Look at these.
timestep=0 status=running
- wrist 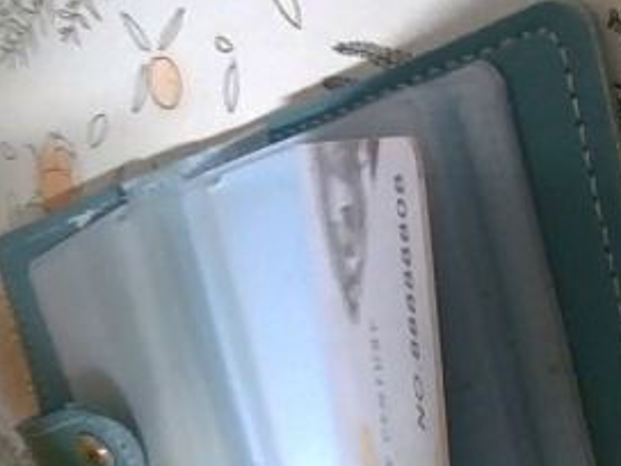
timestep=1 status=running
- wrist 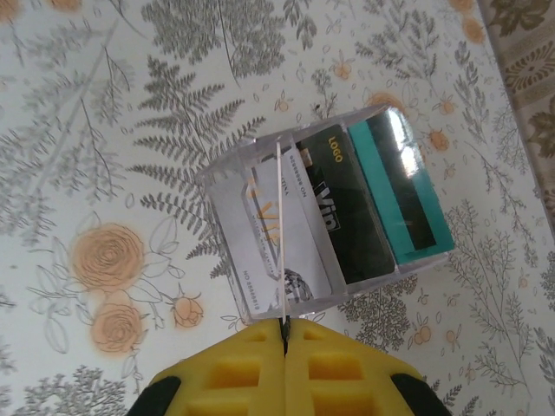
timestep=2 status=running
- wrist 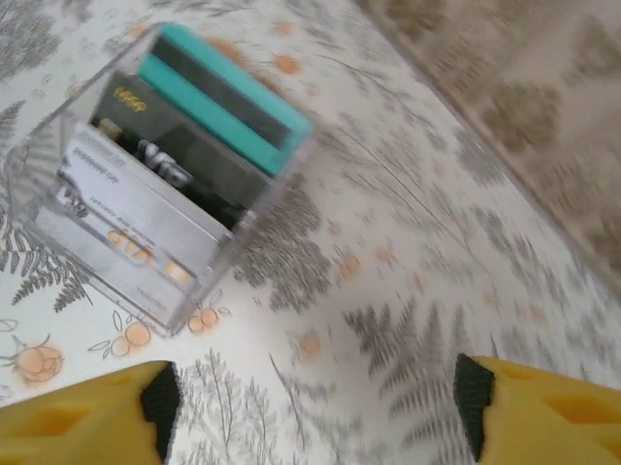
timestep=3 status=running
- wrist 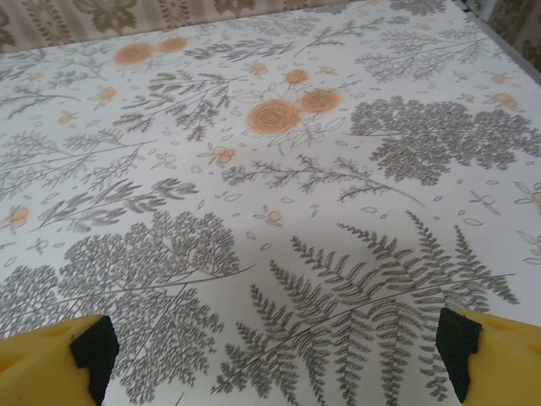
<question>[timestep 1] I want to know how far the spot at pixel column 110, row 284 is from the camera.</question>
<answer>The spot at pixel column 110, row 284 sits about 20 centimetres away.</answer>
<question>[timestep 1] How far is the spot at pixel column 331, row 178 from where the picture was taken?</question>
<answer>Estimated at 20 centimetres.</answer>
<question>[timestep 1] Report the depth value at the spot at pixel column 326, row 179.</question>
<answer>I'd estimate 20 centimetres.</answer>
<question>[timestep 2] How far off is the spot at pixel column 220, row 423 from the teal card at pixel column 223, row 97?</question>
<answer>It's about 17 centimetres.</answer>
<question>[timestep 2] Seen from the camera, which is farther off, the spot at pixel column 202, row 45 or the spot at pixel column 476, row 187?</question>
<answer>Probably the spot at pixel column 476, row 187.</answer>
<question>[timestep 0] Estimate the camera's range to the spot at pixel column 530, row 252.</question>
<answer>It's 11 centimetres away.</answer>
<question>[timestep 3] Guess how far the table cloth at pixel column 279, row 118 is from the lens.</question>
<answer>It's about 26 centimetres away.</answer>
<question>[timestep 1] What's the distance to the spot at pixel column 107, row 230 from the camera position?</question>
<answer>I'd estimate 20 centimetres.</answer>
